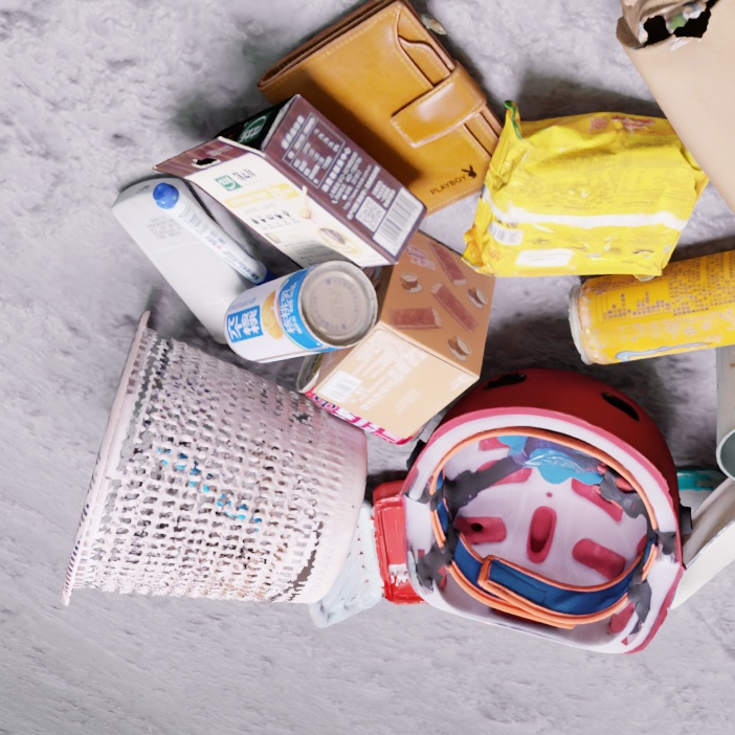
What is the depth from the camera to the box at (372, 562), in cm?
92.0
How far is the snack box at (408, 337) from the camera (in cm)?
65.2
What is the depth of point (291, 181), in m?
0.544
